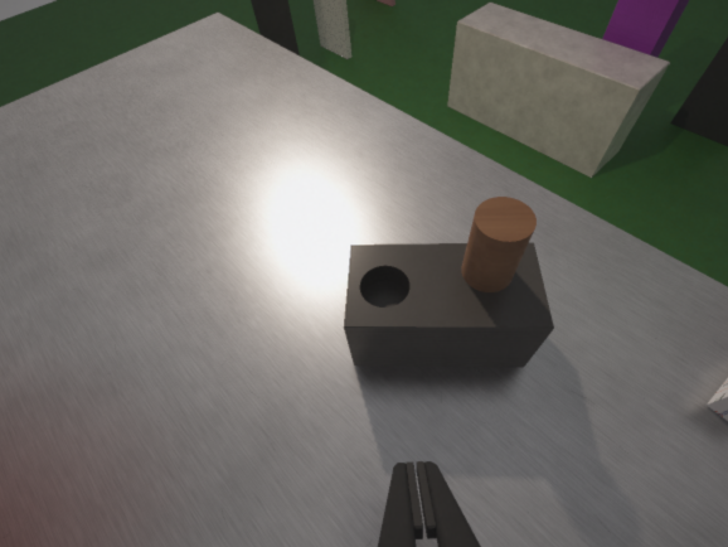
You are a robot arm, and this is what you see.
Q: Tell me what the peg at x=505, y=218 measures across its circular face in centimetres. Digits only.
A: 3
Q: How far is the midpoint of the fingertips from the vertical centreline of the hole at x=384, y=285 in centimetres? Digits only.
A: 12
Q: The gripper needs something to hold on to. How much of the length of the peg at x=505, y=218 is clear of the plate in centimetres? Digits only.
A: 5
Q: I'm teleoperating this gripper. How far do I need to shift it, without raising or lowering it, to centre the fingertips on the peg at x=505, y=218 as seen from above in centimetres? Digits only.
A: 14
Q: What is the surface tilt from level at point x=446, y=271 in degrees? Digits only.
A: 0
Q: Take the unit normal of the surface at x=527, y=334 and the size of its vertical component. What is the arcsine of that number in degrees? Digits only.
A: 1
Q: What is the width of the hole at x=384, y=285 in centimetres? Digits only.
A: 3
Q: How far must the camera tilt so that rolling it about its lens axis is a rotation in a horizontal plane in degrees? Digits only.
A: 36
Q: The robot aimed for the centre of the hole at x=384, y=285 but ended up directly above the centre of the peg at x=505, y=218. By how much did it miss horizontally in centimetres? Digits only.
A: 7
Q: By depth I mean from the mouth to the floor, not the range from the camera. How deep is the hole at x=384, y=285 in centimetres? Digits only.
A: 2
